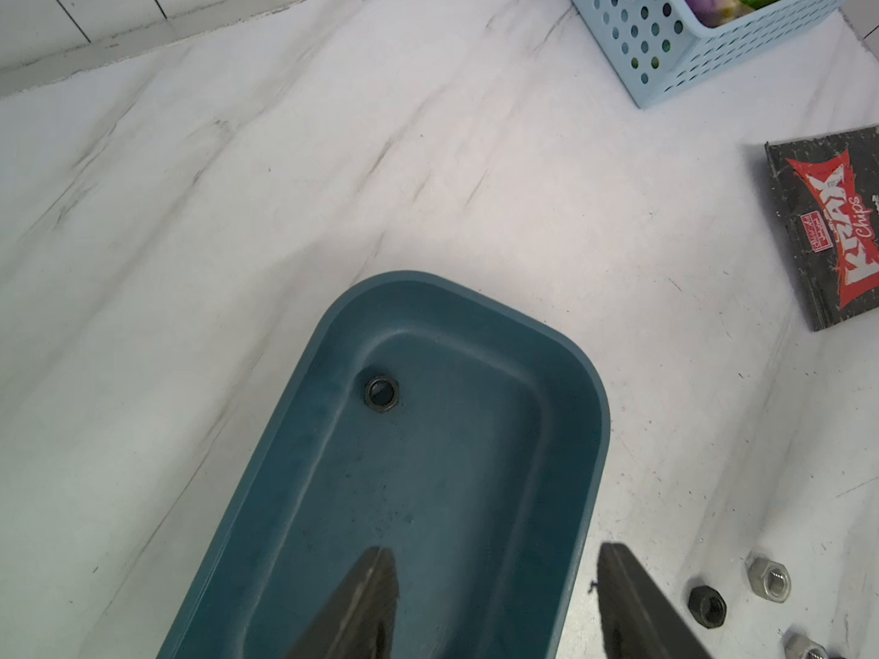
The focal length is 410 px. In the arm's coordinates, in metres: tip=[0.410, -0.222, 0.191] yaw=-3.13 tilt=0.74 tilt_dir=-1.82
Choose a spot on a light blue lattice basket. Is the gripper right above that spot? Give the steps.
Light blue lattice basket: pixel (661, 51)
Going straight down, the gripper lands at: (422, 485)
Error right in the image ~ 0.165 m
Error up in the image ~ 0.293 m
Image right, in the arm's axes = (cos(yaw), sin(yaw)) = (cos(-3.13), sin(-3.13)) = (-1.000, -0.012)
Image up, in the arm's axes = (-sin(yaw), cos(yaw)) = (0.012, -1.000)
Move = error right * image right + error up * image up = 0.165 * (-1.000, -0.012) + 0.293 * (0.012, -1.000) = (-0.161, -0.295) m
Goal = tip + move = (0.410, -0.222) + (-0.161, -0.295) = (0.249, -0.517) m
Length of the move = sqrt((-0.161)**2 + (-0.295)**2) = 0.336 m
Lined up (within 0.02 m)? 0.336 >= 0.02, so no
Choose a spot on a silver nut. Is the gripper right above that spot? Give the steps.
Silver nut: pixel (767, 574)
Going straight down, the gripper lands at: (422, 485)
Error right in the image ~ 0.240 m
Error up in the image ~ -0.061 m
Image right, in the arm's axes = (cos(yaw), sin(yaw)) = (cos(-3.13), sin(-3.13)) = (-1.000, -0.012)
Image up, in the arm's axes = (-sin(yaw), cos(yaw)) = (0.012, -1.000)
Move = error right * image right + error up * image up = 0.240 * (-1.000, -0.012) + (-0.061) * (0.012, -1.000) = (-0.241, 0.058) m
Goal = tip + move = (0.410, -0.222) + (-0.241, 0.058) = (0.169, -0.164) m
Length of the move = sqrt((-0.241)**2 + 0.058**2) = 0.248 m
Lined up (within 0.02 m)? 0.248 >= 0.02, so no
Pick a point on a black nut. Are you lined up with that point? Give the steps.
Black nut: pixel (706, 605)
Going straight down, the gripper lands at: (422, 485)
Error right in the image ~ 0.195 m
Error up in the image ~ -0.077 m
Image right, in the arm's axes = (cos(yaw), sin(yaw)) = (cos(-3.13), sin(-3.13)) = (-1.000, -0.012)
Image up, in the arm's axes = (-sin(yaw), cos(yaw)) = (0.012, -1.000)
Move = error right * image right + error up * image up = 0.195 * (-1.000, -0.012) + (-0.077) * (0.012, -1.000) = (-0.196, 0.075) m
Goal = tip + move = (0.410, -0.222) + (-0.196, 0.075) = (0.214, -0.147) m
Length of the move = sqrt((-0.196)**2 + 0.075**2) = 0.210 m
Lined up (within 0.02 m)? 0.210 >= 0.02, so no
